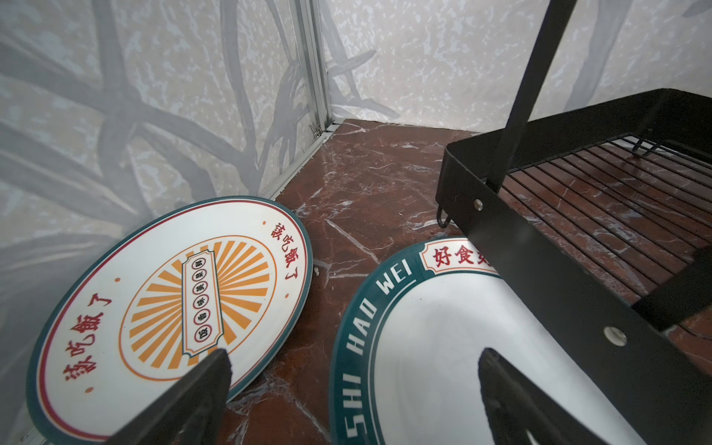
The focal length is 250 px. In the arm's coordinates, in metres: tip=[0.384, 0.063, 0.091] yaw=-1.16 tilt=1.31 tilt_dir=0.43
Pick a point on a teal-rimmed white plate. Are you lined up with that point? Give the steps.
Teal-rimmed white plate: at (436, 308)
Where the gripper would land if it went straight down: (363, 410)
Gap right in the image ≈ 0.056 m
Gap up in the image ≈ 0.060 m
Image right, in the arm's axes = (cos(yaw), sin(yaw)) = (cos(-1.16), sin(-1.16)) = (0.399, -0.917)
Image up, in the arm's axes = (-sin(yaw), cos(yaw)) = (0.917, 0.399)
Move = gap right * image right + gap up * image up = 0.056 * (0.399, -0.917) + 0.060 * (0.917, 0.399) = (0.077, -0.027) m
New position = tip + move = (0.384, 0.063) + (0.077, -0.027) = (0.461, 0.036) m
Distance to move = sqrt(0.077^2 + (-0.027)^2) = 0.082 m
Lined up (within 0.02 m)? 0.082 >= 0.02, so no
